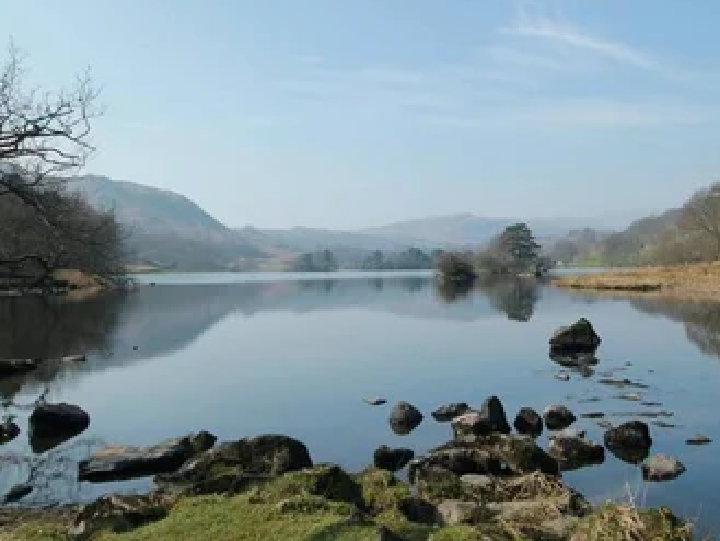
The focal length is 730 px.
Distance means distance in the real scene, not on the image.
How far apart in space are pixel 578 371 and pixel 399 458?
42.8 feet

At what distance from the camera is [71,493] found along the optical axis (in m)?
14.0

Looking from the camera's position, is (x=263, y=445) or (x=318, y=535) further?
(x=263, y=445)

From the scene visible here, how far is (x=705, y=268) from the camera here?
225 ft

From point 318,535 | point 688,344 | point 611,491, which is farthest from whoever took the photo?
point 688,344

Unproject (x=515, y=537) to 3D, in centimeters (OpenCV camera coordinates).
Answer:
(150, 254, 706)

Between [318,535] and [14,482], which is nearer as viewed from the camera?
[318,535]

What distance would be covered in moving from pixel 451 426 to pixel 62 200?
10.2m

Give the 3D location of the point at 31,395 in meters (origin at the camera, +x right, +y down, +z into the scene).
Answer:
(-10.55, 3.98, 24.59)

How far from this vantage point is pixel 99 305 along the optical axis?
231 feet

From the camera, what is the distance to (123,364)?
31.5m

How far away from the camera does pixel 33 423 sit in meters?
19.3

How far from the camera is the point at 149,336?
141 feet

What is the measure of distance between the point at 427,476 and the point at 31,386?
18.1 m

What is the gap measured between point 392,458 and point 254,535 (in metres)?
8.07

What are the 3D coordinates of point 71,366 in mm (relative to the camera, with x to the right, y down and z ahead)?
(-11575, 3827, 30504)

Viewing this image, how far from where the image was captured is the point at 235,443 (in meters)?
14.7

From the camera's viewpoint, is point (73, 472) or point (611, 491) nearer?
point (611, 491)

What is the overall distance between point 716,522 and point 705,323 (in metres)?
30.9

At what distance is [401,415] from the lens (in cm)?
1876

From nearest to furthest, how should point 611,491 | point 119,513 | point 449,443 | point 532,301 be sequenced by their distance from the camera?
point 119,513, point 611,491, point 449,443, point 532,301

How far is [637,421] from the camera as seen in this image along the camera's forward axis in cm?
1691

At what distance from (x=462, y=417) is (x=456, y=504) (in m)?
8.18
